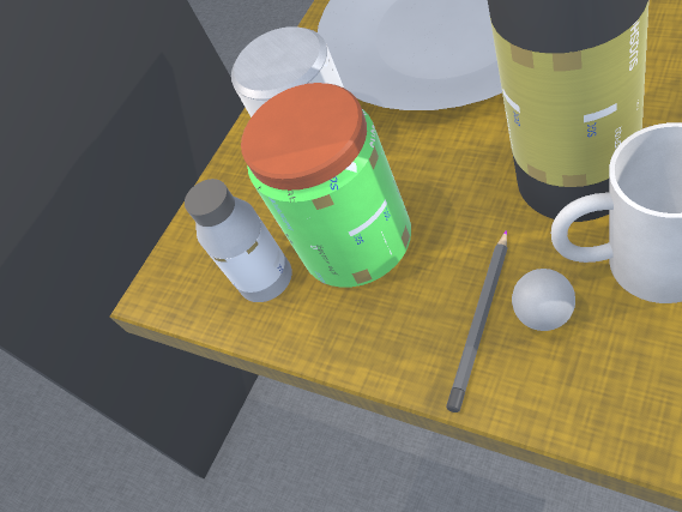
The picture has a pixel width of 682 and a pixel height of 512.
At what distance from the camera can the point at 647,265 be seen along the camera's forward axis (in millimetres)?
421

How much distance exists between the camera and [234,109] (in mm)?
1231

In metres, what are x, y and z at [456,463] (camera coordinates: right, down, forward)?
(0.200, 0.361, 1.237)

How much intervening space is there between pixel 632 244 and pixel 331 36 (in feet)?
1.219

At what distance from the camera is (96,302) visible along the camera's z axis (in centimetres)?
105.3

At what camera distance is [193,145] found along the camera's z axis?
1162 millimetres

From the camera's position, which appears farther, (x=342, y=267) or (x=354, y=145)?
(x=342, y=267)

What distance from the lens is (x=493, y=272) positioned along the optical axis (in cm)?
49.0

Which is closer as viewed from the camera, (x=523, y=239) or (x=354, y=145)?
(x=354, y=145)

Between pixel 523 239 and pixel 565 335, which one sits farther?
pixel 523 239

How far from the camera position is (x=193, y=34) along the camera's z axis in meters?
1.113

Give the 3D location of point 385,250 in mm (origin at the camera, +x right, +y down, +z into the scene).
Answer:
(31, -4, 503)

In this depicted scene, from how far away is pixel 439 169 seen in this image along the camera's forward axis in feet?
1.860

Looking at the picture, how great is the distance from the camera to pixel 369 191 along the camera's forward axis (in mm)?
459

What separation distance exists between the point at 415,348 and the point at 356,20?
35.0cm

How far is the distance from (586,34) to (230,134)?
1.222 feet

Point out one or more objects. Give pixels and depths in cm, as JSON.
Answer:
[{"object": "jar", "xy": [327, 184], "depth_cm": 43.9}, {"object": "plate", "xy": [412, 41], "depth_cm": 65.5}, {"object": "bottle", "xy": [237, 241], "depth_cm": 49.0}, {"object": "ball", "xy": [543, 300], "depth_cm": 43.5}]

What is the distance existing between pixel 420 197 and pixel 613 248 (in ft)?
0.532
